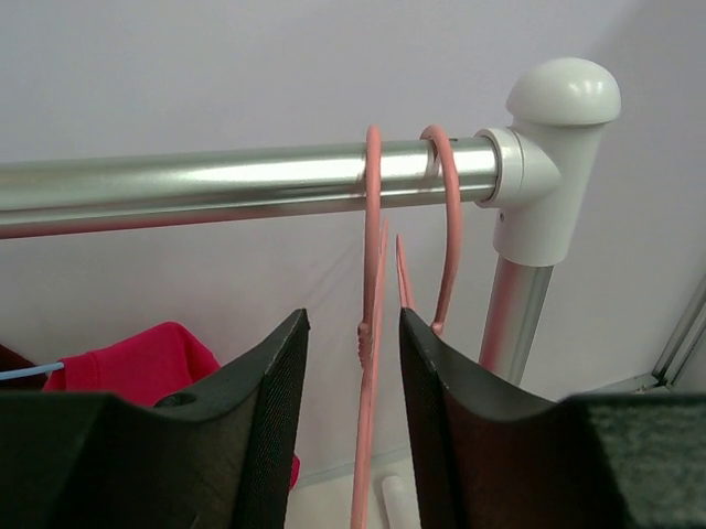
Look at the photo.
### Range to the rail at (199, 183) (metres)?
0.116 metres.

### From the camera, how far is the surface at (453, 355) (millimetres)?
102 millimetres.

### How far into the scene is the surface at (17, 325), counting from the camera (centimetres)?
36.5 centimetres.

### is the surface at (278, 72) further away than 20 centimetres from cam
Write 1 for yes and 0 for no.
1

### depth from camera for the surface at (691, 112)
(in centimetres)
47.1 centimetres.

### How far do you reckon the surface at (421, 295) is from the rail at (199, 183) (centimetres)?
39.6 centimetres.

